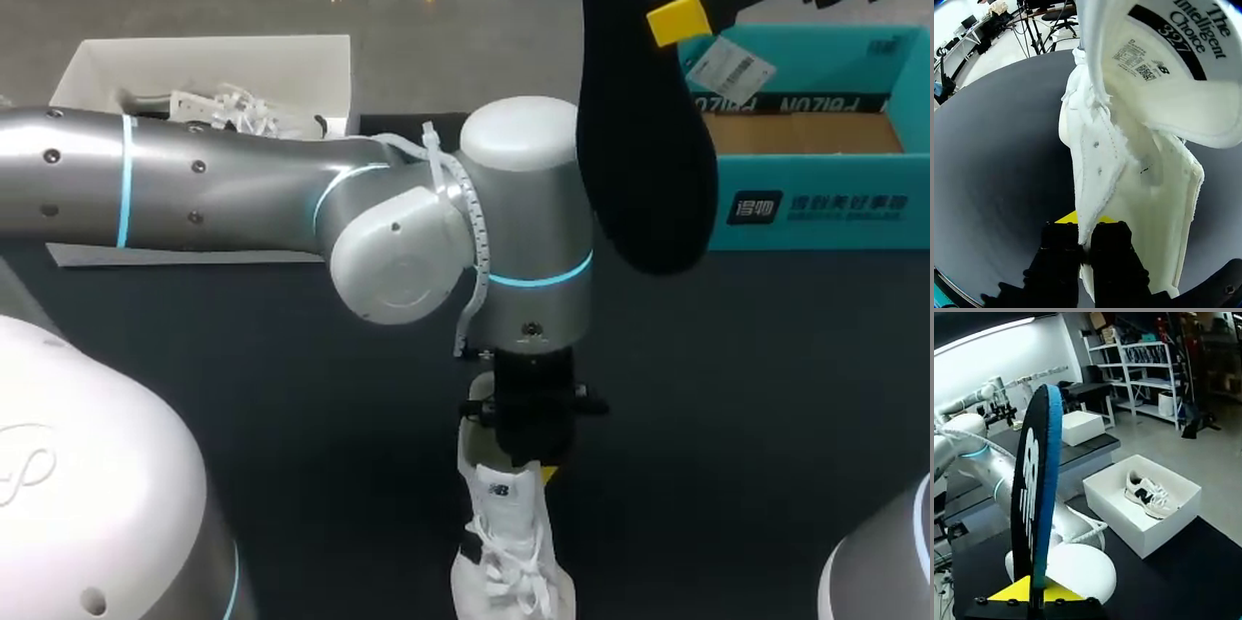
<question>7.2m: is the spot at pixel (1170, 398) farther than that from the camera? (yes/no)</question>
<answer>no</answer>
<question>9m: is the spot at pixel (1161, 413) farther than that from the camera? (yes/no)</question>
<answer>no</answer>
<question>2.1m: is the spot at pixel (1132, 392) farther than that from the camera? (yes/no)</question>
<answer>yes</answer>
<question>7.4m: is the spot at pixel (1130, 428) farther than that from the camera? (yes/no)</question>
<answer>no</answer>
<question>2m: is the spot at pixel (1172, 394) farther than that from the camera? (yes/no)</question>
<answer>yes</answer>
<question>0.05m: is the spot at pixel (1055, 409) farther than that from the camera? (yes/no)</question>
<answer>yes</answer>
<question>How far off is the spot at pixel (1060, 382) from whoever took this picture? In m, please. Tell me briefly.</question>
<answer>It's roughly 4.58m from the lens.</answer>
